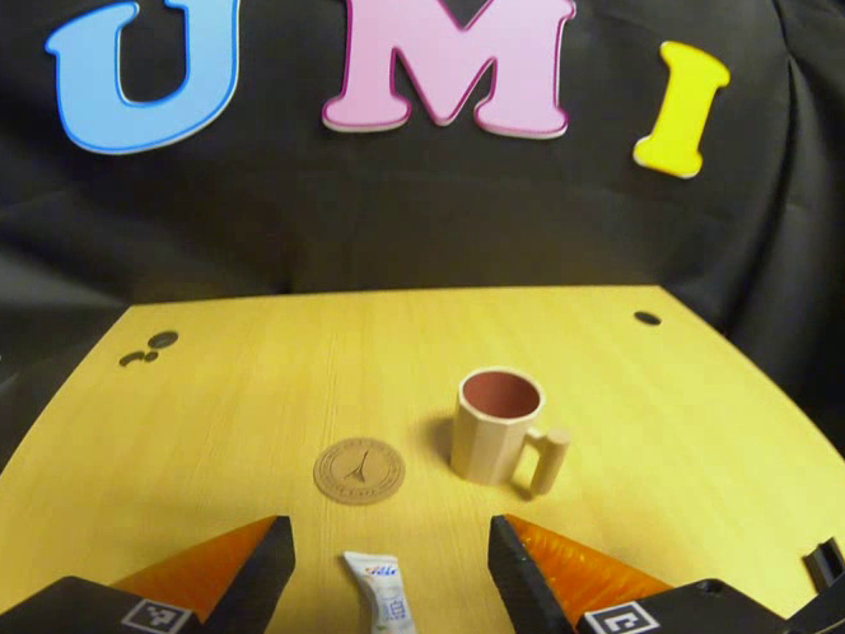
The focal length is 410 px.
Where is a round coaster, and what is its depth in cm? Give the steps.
Location: (362, 465)
Endpoints: (313, 471), (404, 471)
Span in pixels = 404 - 313 = 91 px
Actual span ≈ 8.8 cm
Distance = focal length × actual span / span in pixels = 410 × 8.8 / 91 = 39.6 cm
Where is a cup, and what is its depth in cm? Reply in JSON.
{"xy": [496, 395], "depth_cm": 38.3}
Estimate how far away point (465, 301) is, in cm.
69.4
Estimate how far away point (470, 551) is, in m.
0.301
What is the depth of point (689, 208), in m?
0.587
